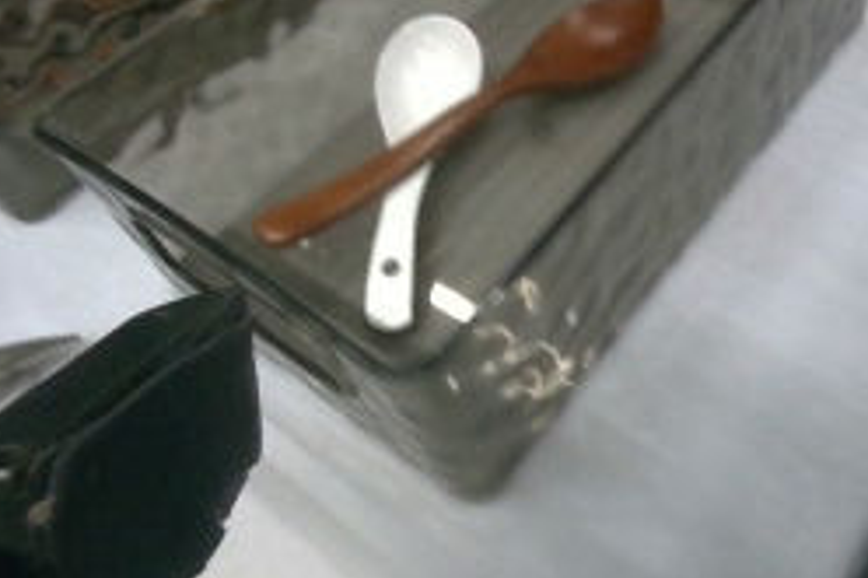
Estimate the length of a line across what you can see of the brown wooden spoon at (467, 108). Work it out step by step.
Real size ≈ 17.2 cm
Edge pixels: (255, 218), (660, 9)
Size in the image = √((660 − 255)² + (218 − 9)²) = 456 px
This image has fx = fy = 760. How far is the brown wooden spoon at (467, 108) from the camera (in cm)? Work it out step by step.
Depth = focal length × real size ÷ size in the image = 760 × 17.2 ÷ 456 = 28.7 cm
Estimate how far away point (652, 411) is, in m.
0.220
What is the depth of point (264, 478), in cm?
22.1
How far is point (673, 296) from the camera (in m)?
0.243
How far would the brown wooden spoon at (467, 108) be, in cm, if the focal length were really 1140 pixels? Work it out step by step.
Depth = focal length × real size ÷ size in the image = 1140 × 17.2 ÷ 456 = 43.0 cm
